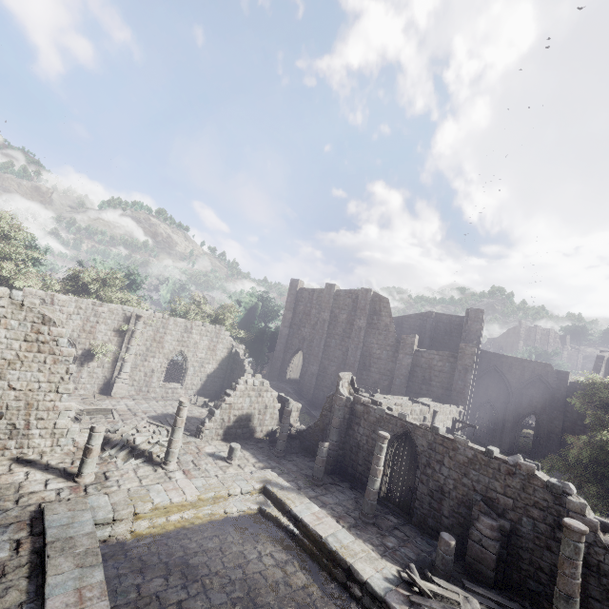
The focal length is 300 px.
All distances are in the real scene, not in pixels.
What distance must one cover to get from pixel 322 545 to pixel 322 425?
29.1ft

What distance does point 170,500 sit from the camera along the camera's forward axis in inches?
470

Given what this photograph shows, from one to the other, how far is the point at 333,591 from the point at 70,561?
7.96 metres

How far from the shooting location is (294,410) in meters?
23.3

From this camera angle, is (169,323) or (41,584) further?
(169,323)

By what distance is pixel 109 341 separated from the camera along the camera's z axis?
23.5 metres

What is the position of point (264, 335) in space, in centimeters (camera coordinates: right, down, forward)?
(-522, 399, 3928)

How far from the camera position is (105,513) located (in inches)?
413

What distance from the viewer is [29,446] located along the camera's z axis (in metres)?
13.4

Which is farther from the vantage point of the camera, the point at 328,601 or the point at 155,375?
the point at 155,375

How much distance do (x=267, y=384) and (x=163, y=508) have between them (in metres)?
10.7

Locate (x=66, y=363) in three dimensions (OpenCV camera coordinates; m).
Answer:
(-11.02, 2.75, 14.08)

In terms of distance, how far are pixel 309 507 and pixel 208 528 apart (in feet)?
14.1

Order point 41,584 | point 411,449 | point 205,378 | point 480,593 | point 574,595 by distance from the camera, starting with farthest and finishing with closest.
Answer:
point 205,378, point 411,449, point 480,593, point 574,595, point 41,584

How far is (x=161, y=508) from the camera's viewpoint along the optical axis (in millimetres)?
11586

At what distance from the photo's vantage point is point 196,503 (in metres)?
12.5

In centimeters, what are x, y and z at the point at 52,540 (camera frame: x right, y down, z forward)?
(-740, 692, 895)

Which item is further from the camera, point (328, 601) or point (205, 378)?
point (205, 378)

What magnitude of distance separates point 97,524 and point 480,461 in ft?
50.0

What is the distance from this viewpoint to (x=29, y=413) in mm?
13344

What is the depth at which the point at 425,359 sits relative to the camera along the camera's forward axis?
28.0 m

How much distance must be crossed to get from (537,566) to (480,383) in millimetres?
24557

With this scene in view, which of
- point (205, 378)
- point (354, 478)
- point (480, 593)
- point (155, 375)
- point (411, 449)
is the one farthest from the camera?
point (205, 378)
